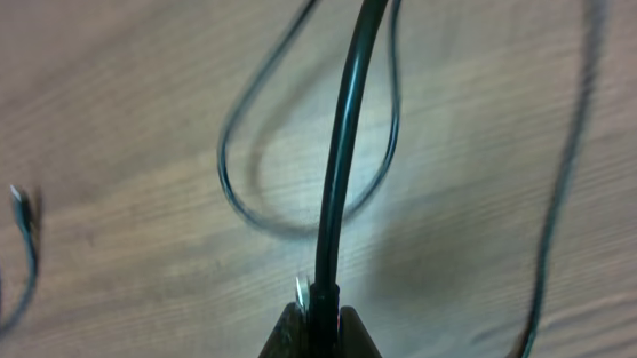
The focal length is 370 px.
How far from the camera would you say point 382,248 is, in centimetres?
23.7
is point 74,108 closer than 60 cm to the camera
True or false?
true
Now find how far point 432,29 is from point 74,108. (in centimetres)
25.9
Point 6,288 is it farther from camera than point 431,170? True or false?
true
